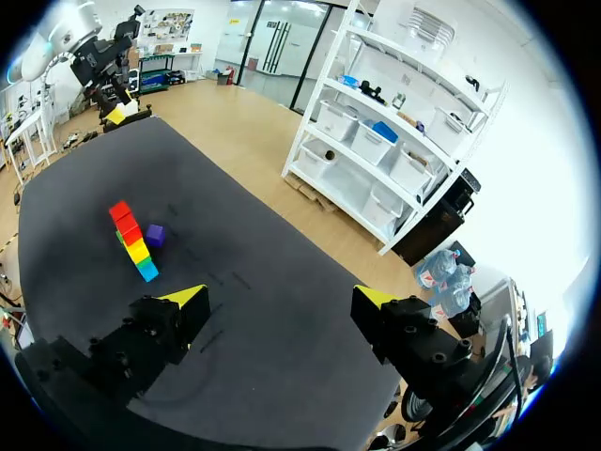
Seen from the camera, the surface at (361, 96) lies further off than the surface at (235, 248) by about sixty-seven centimetres.
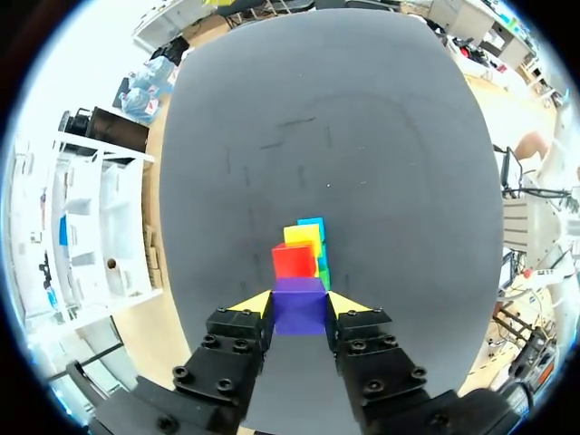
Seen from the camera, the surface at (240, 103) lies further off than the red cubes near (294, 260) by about thirteen centimetres.
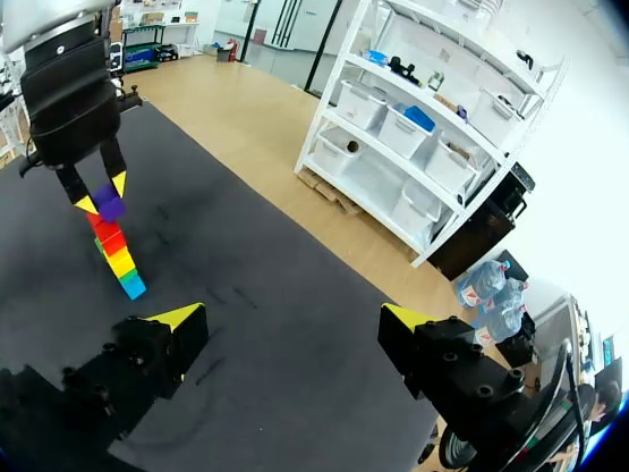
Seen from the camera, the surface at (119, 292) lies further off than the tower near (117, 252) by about five centimetres.
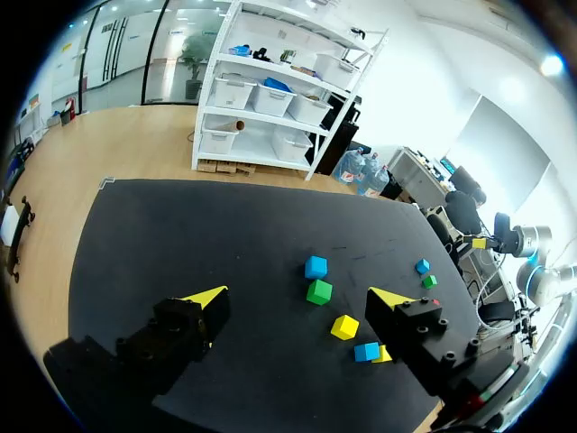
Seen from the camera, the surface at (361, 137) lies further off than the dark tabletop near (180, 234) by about one hundred ninety-four centimetres.
